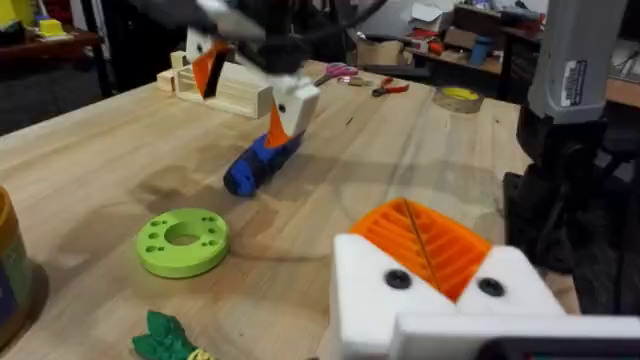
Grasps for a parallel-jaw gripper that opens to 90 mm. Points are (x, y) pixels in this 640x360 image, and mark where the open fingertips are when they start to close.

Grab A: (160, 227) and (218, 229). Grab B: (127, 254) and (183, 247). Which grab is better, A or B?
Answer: B

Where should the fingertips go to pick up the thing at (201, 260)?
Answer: [[132, 262], [227, 263]]

